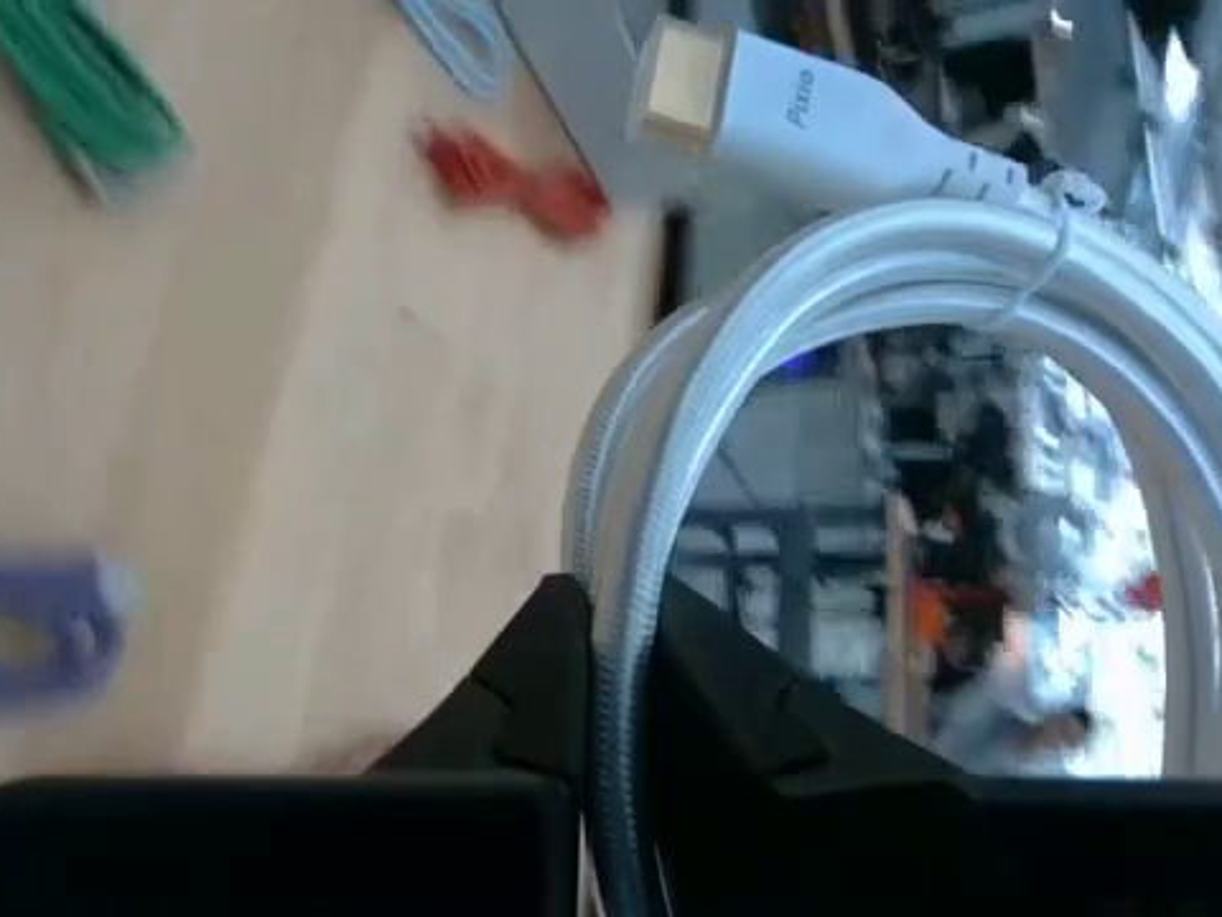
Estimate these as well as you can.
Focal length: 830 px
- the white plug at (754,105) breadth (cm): 1.9
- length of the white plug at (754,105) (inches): 2.0
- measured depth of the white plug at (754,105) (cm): 10.8
